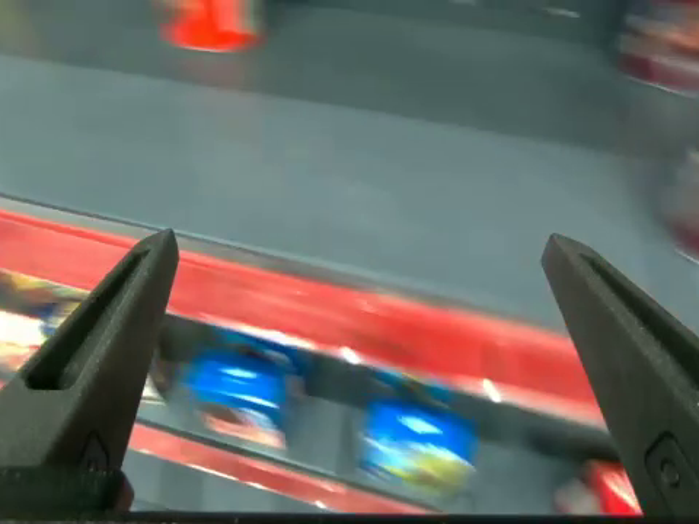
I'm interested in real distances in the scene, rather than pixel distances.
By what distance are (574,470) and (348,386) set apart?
26.1cm

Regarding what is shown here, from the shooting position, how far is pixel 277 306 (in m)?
0.261

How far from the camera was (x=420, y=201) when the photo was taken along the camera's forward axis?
0.948ft

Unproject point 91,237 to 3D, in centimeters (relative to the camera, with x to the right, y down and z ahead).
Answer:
(-14.6, -1.3, 26.3)

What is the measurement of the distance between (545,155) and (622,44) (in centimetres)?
14.2

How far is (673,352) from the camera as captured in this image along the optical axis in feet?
0.289

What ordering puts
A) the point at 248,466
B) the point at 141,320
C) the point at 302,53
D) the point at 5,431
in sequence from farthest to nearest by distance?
the point at 248,466, the point at 302,53, the point at 141,320, the point at 5,431

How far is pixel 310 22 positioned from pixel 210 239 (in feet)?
0.820

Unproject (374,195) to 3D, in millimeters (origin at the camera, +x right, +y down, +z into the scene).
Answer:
(15, -40, 291)

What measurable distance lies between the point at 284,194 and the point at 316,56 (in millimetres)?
158

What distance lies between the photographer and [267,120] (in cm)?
33.1

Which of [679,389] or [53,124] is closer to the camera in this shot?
[679,389]

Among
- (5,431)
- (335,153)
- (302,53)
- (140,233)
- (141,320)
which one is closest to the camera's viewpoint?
(5,431)

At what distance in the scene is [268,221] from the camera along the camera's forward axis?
273 mm

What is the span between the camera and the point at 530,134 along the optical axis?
0.336 metres

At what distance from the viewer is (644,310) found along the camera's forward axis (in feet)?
0.315

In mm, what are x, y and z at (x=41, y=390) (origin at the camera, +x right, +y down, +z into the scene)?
(-48, 20, 72)

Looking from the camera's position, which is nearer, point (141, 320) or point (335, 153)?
point (141, 320)

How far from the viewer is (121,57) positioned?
0.362 metres

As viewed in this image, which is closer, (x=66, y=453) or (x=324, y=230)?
(x=66, y=453)

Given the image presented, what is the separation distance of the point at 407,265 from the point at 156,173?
0.164m

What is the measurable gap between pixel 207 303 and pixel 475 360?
0.494 ft

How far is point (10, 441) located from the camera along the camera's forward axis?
6.4cm
